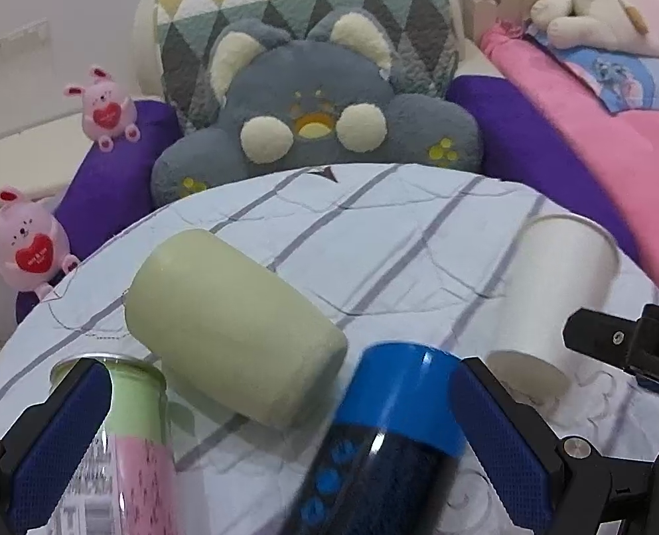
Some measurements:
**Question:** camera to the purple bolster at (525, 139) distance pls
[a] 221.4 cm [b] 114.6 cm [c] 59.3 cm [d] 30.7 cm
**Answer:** c

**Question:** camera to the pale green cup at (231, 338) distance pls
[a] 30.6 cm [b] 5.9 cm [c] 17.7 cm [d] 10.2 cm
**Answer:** c

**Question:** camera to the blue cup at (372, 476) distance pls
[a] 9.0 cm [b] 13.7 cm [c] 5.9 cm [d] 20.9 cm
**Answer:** b

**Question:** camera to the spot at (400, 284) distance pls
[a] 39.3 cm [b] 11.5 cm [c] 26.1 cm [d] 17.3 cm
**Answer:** c

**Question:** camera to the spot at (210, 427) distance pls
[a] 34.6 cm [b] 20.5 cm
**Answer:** b

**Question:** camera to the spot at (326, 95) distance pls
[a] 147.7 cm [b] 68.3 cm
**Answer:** b

